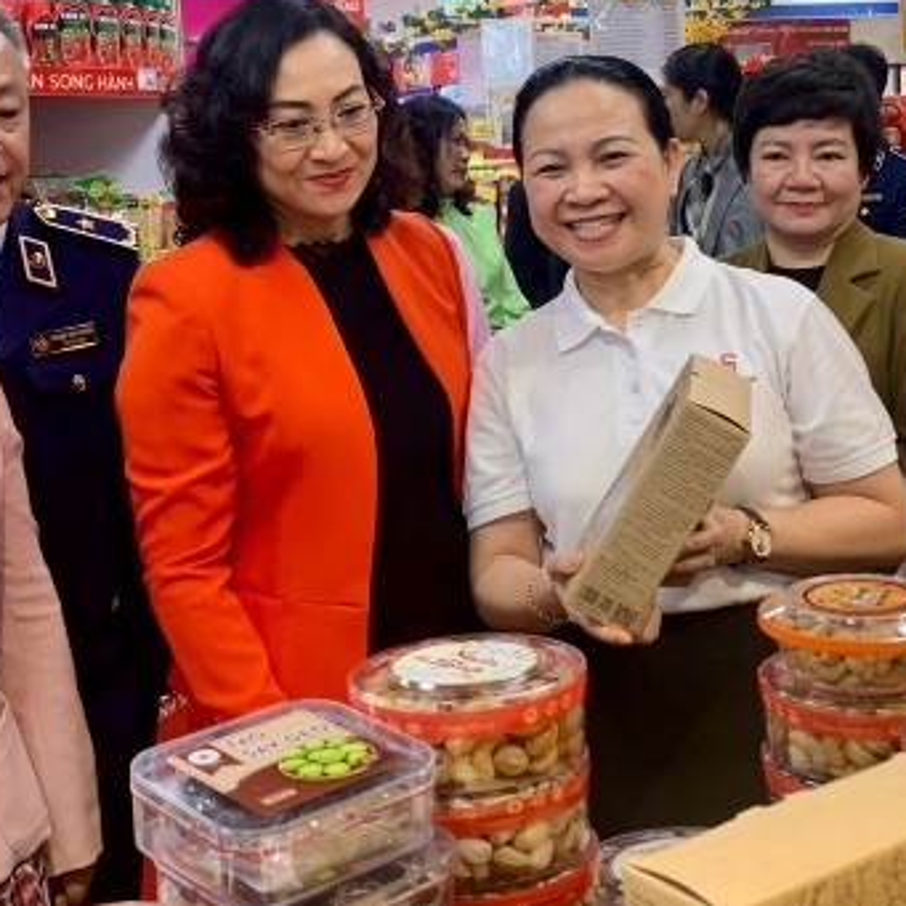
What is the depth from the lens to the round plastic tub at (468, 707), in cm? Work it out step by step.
Edges: (349, 702), (586, 702)
Physical span across the line of sight ≈ 21.2 cm
Apparent span = 586 - 349 = 237 px
Focal length ≈ 1540 px
Depth = focal length * physical span / apparent span = 1540 * 21.2 / 237 = 137.8 cm
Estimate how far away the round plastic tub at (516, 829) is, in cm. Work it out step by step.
Edges: (439, 824), (590, 824)
Physical span across the line of sight ≈ 13.3 cm
Apparent span = 590 - 439 = 151 px
Depth = focal length * physical span / apparent span = 1540 * 13.3 / 151 = 135.6 cm
